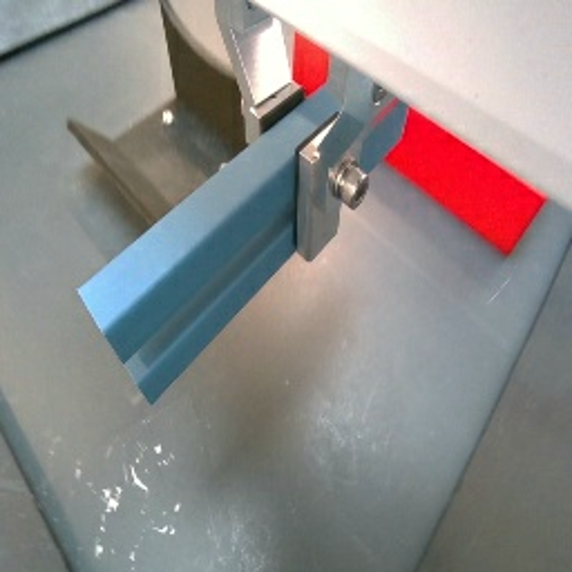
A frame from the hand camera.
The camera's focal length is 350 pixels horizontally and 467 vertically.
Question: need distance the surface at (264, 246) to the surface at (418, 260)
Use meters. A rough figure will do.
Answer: 0.17 m or so.

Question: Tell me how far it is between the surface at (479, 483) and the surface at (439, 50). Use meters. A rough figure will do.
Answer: Best guess: 0.18 m.

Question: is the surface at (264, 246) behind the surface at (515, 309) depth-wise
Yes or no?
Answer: no

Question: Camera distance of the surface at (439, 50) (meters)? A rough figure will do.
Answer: Estimated at 0.06 m.

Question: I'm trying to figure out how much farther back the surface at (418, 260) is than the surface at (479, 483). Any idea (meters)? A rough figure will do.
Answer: 0.08 m more distance.

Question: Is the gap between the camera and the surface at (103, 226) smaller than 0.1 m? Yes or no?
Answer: no

